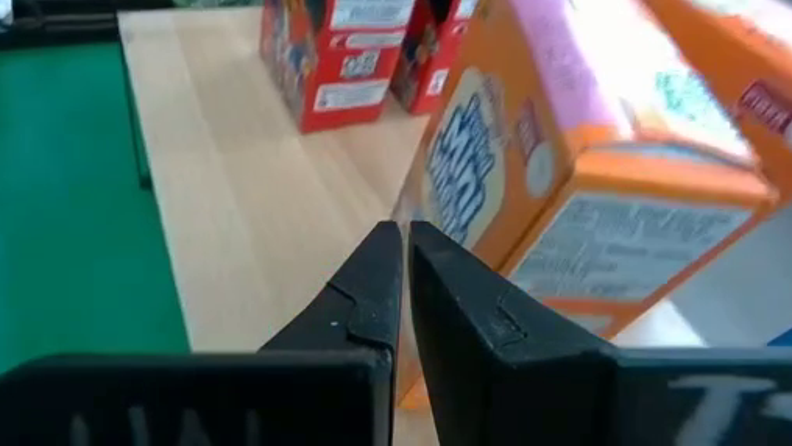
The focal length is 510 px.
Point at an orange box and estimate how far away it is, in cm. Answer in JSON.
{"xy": [583, 172], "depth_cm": 8.4}
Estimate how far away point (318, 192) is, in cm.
22.5
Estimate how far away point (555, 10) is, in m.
0.108
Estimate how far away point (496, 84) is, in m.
0.113
